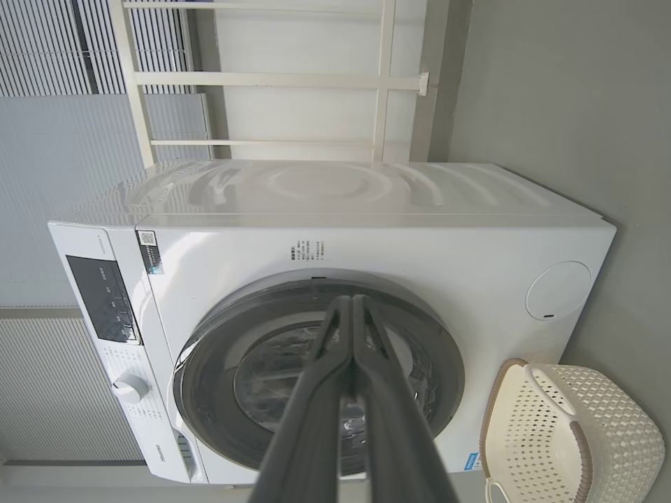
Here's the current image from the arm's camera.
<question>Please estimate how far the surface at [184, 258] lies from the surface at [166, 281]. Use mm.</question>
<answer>Approximately 40 millimetres.</answer>
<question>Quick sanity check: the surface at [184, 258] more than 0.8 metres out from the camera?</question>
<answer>No.</answer>
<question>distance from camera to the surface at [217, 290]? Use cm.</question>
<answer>Approximately 42.2 centimetres.</answer>
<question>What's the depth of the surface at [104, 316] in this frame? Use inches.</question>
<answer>Approximately 16.9 inches.</answer>
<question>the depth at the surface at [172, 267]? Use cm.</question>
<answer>Approximately 41.2 centimetres.</answer>
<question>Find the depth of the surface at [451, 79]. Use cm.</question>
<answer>Approximately 102.3 centimetres.</answer>
